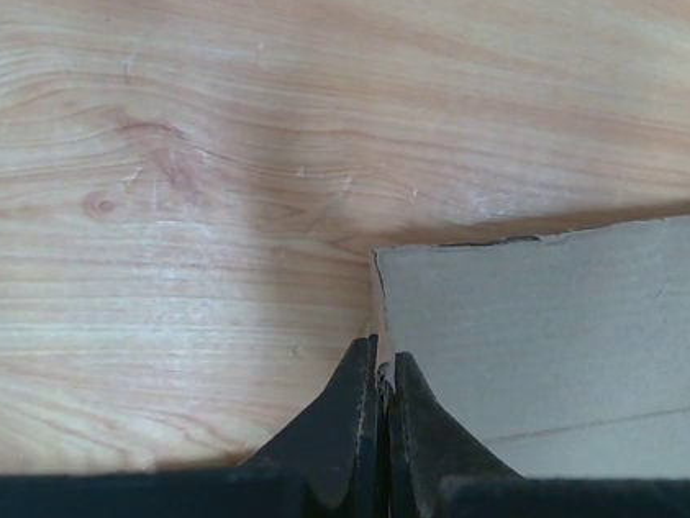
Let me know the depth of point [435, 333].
roughly 17.1 cm
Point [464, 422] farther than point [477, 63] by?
roughly 2.7 cm
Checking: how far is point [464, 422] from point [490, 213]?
roughly 6.0 cm
